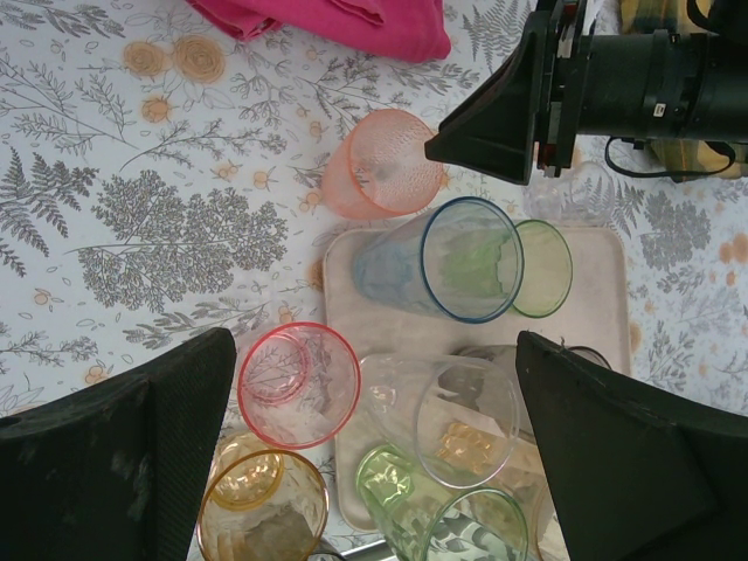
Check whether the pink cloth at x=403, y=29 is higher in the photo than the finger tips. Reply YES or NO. YES.
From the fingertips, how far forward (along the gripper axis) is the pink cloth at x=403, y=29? The fingertips would come level with the pink cloth at x=403, y=29 after a forward move of 36.2 cm.
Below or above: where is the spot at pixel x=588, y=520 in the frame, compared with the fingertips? The spot at pixel x=588, y=520 appears below the fingertips in the frame.
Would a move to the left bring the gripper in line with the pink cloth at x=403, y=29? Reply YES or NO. NO.
